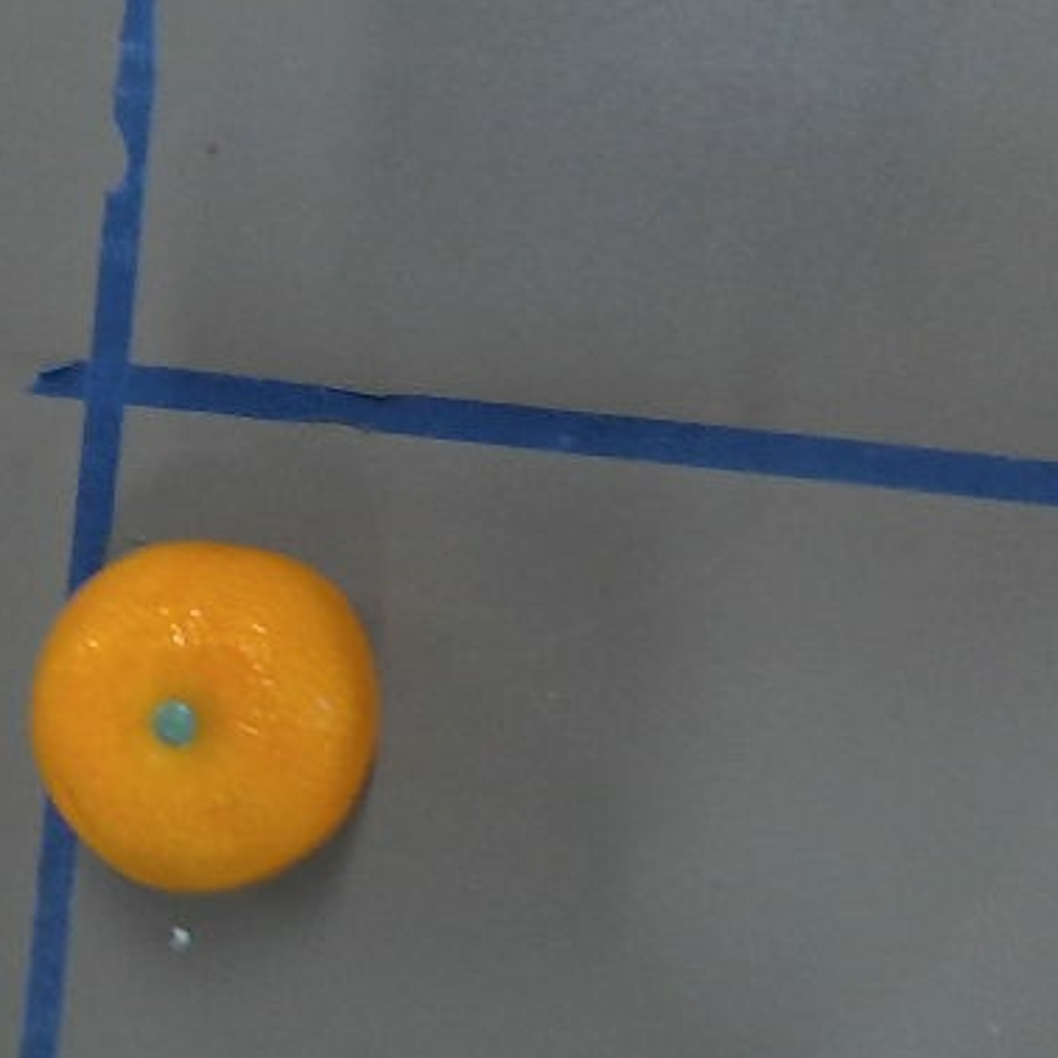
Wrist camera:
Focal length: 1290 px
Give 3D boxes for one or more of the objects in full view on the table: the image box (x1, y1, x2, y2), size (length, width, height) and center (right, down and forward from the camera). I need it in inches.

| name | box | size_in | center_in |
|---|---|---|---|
| orange fruit | [31, 540, 378, 893] | [2.7, 2.7, 2.2] | [-2.6, 1.5, 11.1] |

